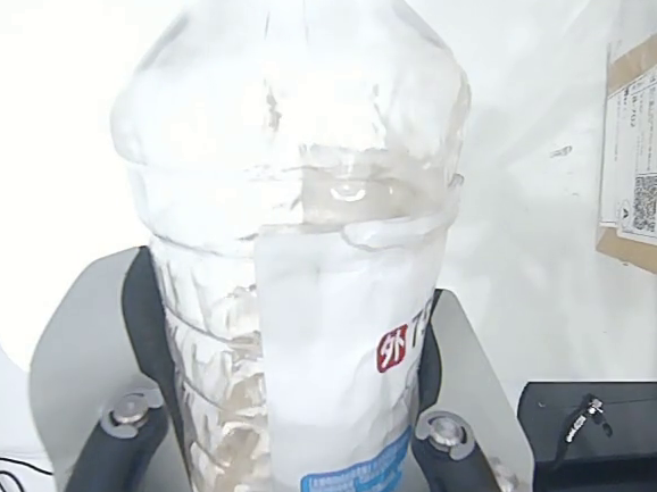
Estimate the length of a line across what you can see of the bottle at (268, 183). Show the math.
True size ≈ 5.6 cm
Edges: (129, 168), (456, 204)
Size in pixels = √((456 − 129)² + (204 − 168)²) = 329 px
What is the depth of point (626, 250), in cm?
28.4
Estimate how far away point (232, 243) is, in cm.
8.5
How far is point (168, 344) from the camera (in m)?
0.112
